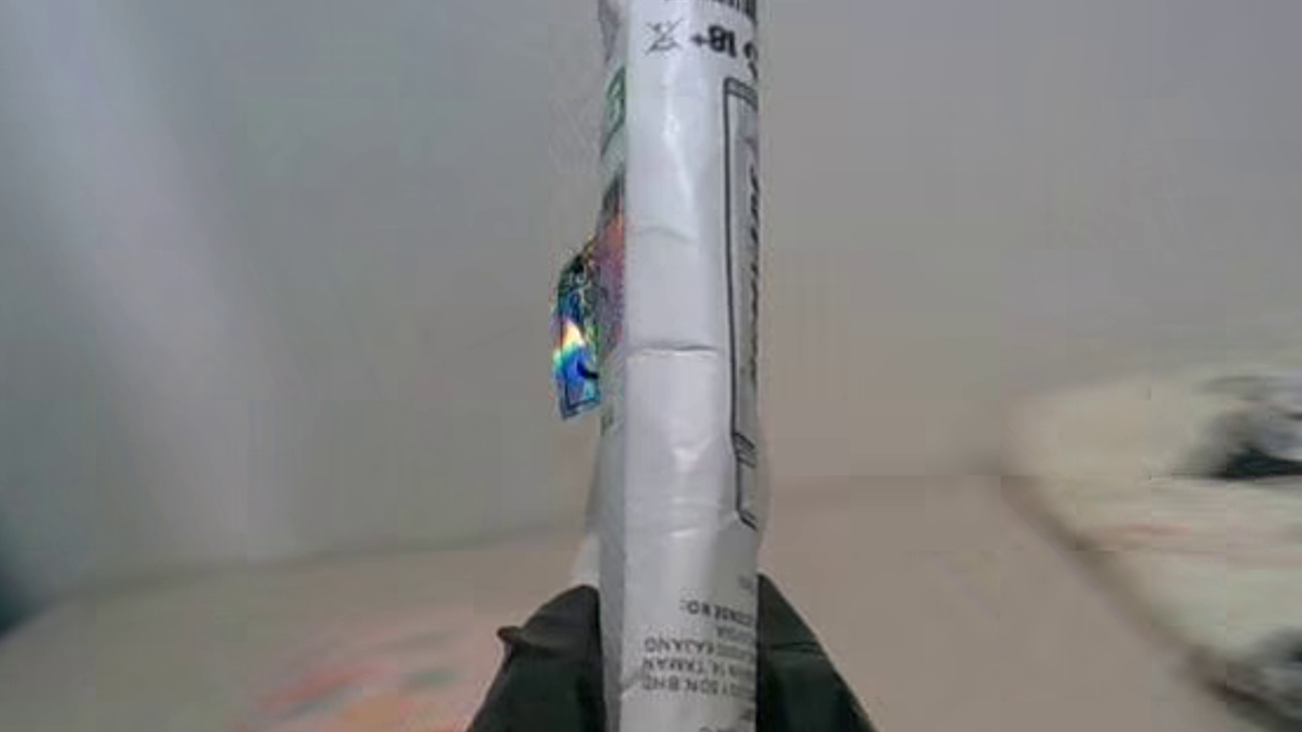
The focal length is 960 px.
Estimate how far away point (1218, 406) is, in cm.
88.5
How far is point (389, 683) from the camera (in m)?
0.622
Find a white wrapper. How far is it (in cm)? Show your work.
Pixel: (676, 488)
Opposite edges: (601, 513), (759, 513)
Apparent span = 759 - 601 = 158 px
True span ≈ 1.3 cm
Distance = focal length × true span / apparent span = 960 × 1.3 / 158 = 7.9 cm
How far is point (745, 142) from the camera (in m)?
0.090
